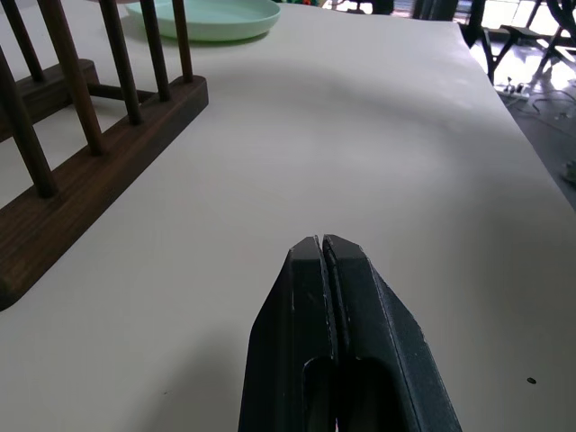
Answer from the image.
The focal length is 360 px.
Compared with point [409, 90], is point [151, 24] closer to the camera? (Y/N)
Y.
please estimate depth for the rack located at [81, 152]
188 millimetres.
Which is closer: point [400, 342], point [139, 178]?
Point [400, 342].
